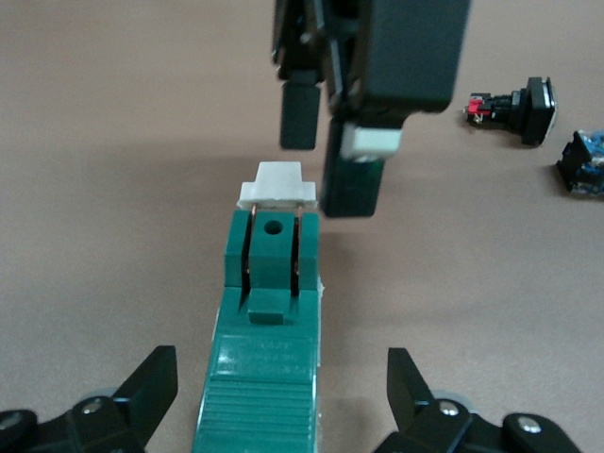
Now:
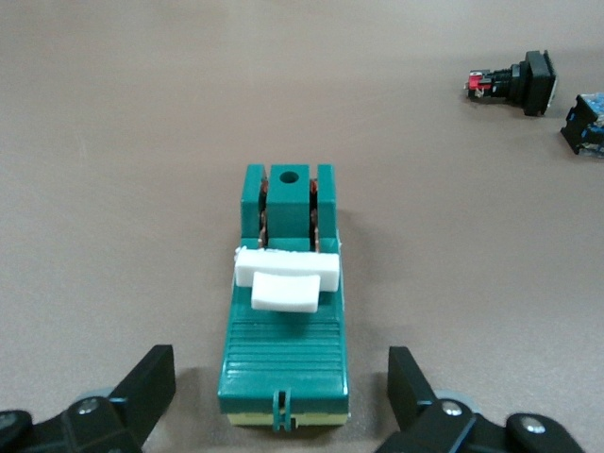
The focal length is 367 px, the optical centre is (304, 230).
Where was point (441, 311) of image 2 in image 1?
[417, 361]
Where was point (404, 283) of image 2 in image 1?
[384, 328]
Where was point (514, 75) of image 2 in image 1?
[514, 102]
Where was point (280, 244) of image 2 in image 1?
[262, 294]
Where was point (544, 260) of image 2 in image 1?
[523, 309]
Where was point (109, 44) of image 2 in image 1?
[110, 46]
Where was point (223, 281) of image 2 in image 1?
[208, 319]
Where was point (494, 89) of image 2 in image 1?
[493, 115]
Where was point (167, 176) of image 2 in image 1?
[160, 201]
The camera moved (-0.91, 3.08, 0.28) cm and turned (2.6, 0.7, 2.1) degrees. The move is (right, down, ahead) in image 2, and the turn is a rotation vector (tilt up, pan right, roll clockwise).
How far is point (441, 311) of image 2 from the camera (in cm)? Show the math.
In image 1: (417, 361)
Lens distortion: small
With the camera's turn undone = (417, 361) rotated by (-2.6, -0.7, -2.1) degrees = (419, 375)
Parallax in y = 375 − 311 = 64 px
Pixels from centre = 375 − 230 = 145 px
Depth = (focal length × move down − pixels from centre × move ahead) / parallax = (367 × 3.08 − 145 × 0.28) / 64 = (1130.36 − 40.6) / 64 = 1089.76 / 64 = 17.0 cm
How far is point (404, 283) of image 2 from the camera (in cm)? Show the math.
In image 1: (384, 328)
Lens distortion: small
With the camera's turn undone = (384, 328) rotated by (-2.6, -0.7, -2.1) degrees = (384, 343)
Parallax in y = 343 − 283 = 60 px
Pixels from centre = 343 − 230 = 113 px
Depth = (focal length × move down − pixels from centre × move ahead) / parallax = (367 × 3.08 − 113 × 0.28) / 60 = (1130.36 − 31.64) / 60 = 1098.72 / 60 = 18.3 cm
